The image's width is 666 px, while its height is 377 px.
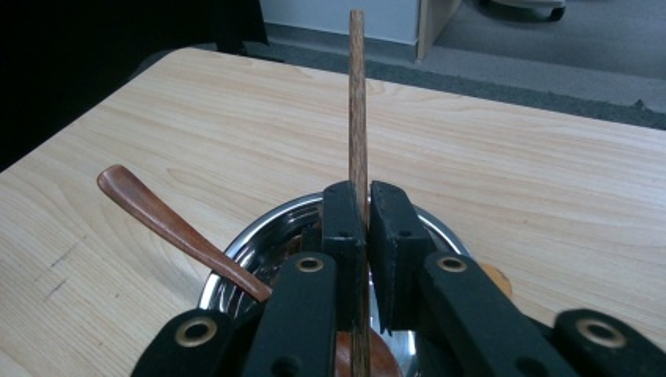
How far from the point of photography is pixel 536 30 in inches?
57.55

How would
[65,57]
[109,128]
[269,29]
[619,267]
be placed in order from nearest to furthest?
[619,267] → [109,128] → [65,57] → [269,29]

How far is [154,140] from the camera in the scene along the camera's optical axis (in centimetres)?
32.9

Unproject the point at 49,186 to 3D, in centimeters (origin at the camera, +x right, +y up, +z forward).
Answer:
(-25.4, 0.3, 30.4)

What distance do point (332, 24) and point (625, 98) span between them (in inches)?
44.76

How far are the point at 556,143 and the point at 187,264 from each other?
0.966ft

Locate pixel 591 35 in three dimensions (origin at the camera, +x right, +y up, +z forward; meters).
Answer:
(1.071, 0.633, 1.391)

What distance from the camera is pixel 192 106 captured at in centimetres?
36.0

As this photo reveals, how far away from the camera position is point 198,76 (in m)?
0.40

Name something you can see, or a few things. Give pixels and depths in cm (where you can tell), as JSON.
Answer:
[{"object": "bowl", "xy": [259, 242], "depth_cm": 18.7}, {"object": "spoon", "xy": [168, 225], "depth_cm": 17.1}, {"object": "chopstick", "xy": [357, 101]}]

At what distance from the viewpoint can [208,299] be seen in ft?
0.54

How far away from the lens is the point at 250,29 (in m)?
1.36

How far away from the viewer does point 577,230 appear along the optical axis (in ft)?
0.72

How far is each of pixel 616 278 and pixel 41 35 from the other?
115.1 centimetres

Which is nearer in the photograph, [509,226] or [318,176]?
[509,226]

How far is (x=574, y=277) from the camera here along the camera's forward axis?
7.86 inches

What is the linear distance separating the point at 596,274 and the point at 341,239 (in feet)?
0.66
